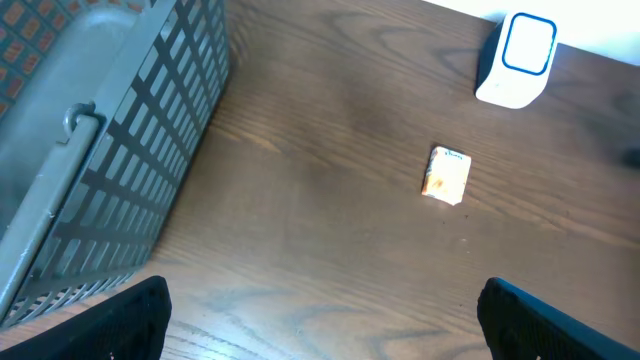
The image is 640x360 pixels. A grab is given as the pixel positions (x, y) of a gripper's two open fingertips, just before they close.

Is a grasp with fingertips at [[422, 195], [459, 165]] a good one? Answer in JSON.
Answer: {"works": false, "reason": "finger_hits_object"}

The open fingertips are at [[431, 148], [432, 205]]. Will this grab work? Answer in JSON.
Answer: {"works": true}

